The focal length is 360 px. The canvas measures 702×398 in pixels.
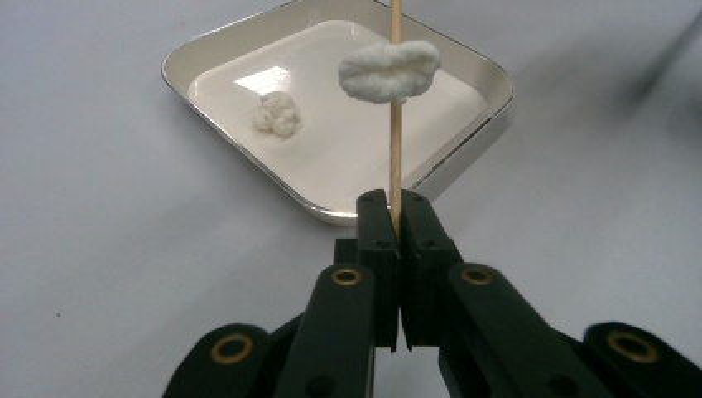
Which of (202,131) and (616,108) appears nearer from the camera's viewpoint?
(202,131)

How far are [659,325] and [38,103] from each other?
30.3cm

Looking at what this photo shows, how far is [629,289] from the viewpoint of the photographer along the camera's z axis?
5.89 inches

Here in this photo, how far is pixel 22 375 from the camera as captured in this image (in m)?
0.112

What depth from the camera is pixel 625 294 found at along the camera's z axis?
0.148 metres

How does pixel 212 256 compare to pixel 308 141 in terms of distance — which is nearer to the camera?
pixel 212 256

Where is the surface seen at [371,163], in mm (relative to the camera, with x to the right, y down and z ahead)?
(10, -18, 177)

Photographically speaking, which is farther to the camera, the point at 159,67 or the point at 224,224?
the point at 159,67

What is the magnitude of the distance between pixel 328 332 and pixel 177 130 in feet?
0.529

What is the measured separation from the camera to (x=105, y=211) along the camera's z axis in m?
0.150

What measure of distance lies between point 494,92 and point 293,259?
0.152m

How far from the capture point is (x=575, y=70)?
249mm

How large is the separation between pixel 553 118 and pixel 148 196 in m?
0.223

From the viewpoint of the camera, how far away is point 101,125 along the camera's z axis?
0.587 ft

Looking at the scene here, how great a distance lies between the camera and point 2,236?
0.139 m

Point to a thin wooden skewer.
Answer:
[396, 125]

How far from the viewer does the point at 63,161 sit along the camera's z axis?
16.3 cm

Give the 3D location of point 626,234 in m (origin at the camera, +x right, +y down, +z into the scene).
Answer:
(0.129, 0.017, 0.167)
